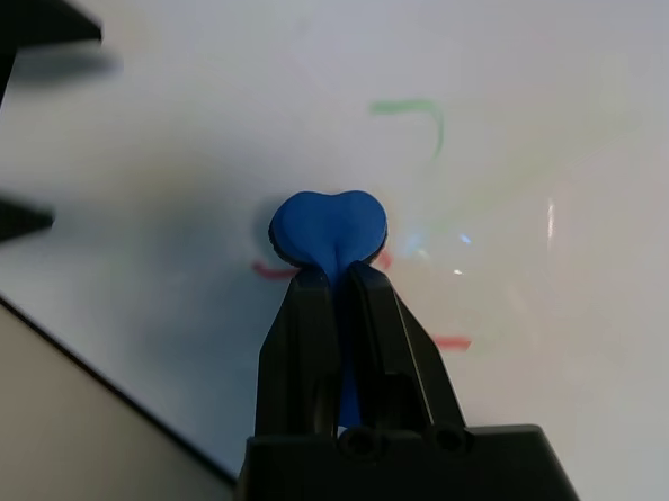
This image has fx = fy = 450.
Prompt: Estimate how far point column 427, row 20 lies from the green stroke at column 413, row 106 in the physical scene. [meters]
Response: 0.036 meters.

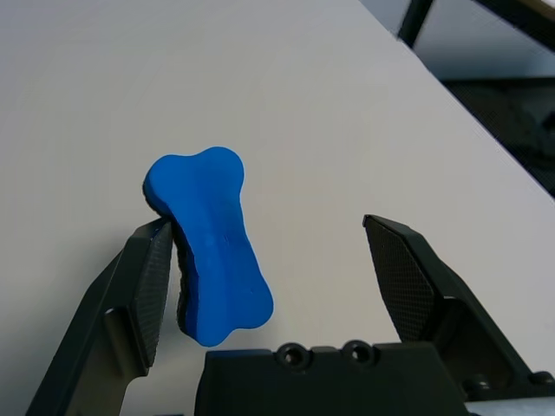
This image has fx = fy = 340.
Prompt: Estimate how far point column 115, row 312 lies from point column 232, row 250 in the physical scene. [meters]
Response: 0.061 meters.

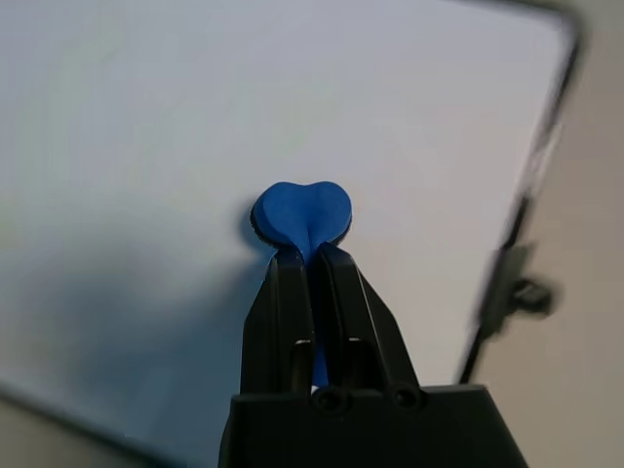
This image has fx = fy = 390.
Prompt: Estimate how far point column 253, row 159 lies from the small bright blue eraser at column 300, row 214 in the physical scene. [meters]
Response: 0.063 meters.

